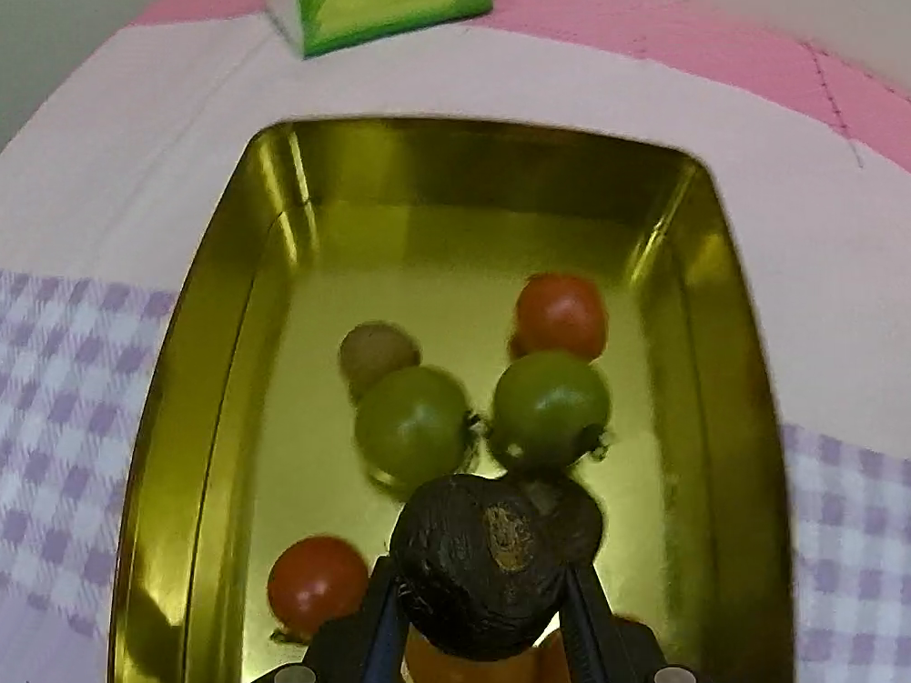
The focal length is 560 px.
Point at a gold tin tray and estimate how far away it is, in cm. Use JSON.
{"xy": [415, 223], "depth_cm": 21.9}
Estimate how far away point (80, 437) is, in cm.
17.5
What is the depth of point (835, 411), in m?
0.203
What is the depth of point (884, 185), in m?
0.274
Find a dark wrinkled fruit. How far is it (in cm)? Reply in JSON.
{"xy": [480, 572], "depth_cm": 11.1}
